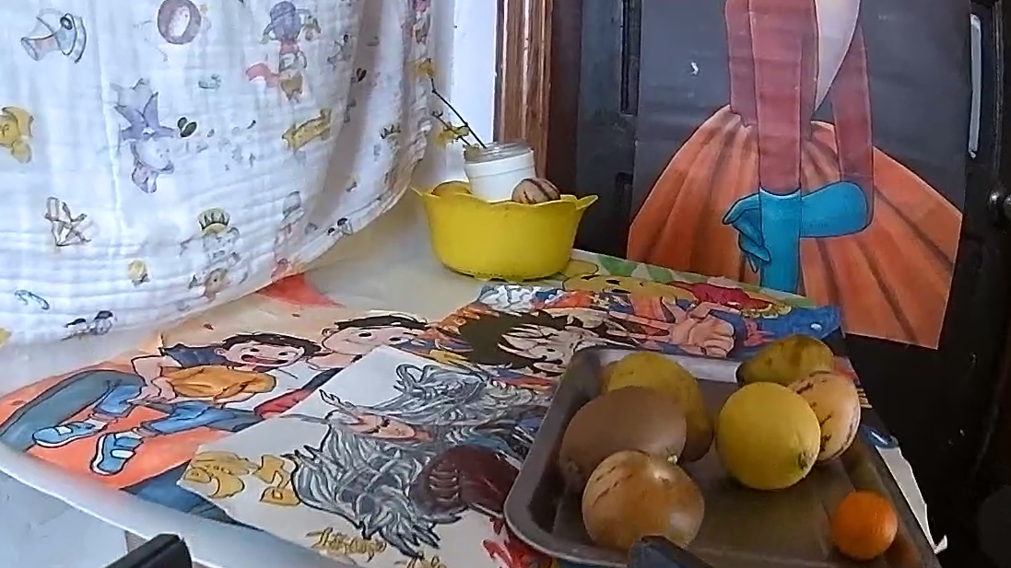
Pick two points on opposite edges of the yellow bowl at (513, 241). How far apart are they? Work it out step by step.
Physical size ≈ 16.5 cm
Opposite edges: (430, 231), (574, 239)
Size in pixels = √((574 − 430)² + (239 − 231)²) = 144 px
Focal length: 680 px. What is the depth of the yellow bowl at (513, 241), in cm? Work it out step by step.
Distance from the camera = focal length × physical size / size in pixels = 680 × 16.5 / 144 = 77.9 cm
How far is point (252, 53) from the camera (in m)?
0.466
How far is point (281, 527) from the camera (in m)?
0.255
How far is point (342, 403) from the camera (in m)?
0.413
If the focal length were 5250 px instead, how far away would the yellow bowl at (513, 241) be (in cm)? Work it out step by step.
Distance from the camera = focal length × physical size / size in pixels = 5250 × 16.5 / 144 = 601.6 cm
